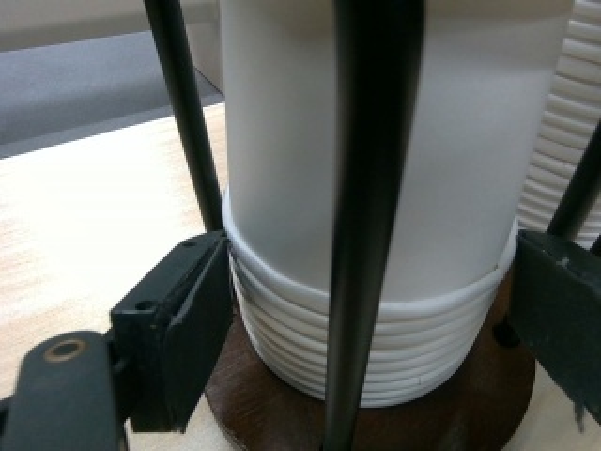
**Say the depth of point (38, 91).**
approx. 68 in

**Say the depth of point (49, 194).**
approx. 8 in

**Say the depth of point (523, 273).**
approx. 3 in

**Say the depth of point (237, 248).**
approx. 3 in

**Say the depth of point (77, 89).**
approx. 69 in

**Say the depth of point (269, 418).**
approx. 4 in

